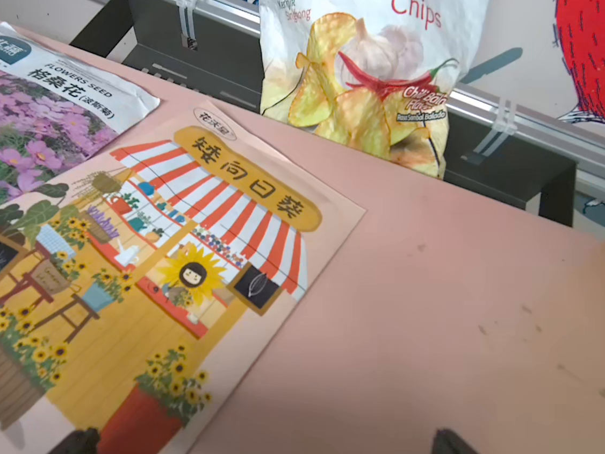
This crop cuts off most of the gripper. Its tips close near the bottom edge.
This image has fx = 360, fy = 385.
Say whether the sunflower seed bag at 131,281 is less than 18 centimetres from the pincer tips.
Yes
